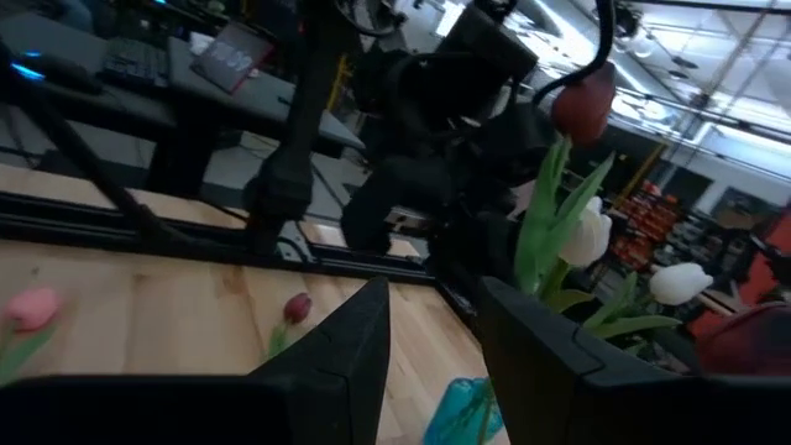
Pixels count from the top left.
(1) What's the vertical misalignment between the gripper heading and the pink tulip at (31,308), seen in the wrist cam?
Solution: down: 5.5 inches
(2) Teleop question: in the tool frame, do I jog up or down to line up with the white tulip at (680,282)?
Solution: down
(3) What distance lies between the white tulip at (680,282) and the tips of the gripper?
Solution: 13.7 inches
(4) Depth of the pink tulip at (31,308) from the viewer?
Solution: 14.1 inches
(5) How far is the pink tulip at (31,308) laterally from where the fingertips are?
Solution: left: 13.5 inches
